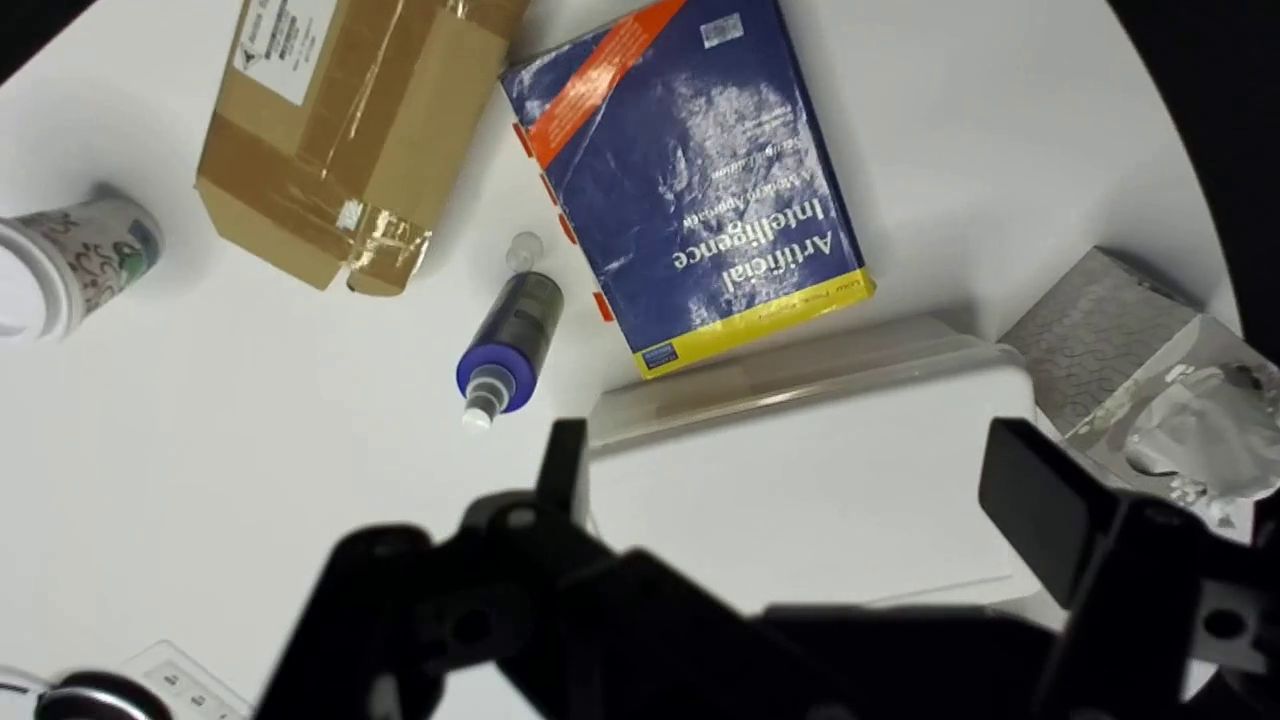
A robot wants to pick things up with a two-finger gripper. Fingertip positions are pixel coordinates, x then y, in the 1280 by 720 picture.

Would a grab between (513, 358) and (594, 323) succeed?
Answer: No

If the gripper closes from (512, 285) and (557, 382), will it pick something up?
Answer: No

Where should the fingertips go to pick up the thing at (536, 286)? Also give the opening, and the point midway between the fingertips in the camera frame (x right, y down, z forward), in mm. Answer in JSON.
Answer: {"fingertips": [[447, 371], [532, 405]], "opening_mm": 55, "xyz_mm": [-95, 17, 449]}

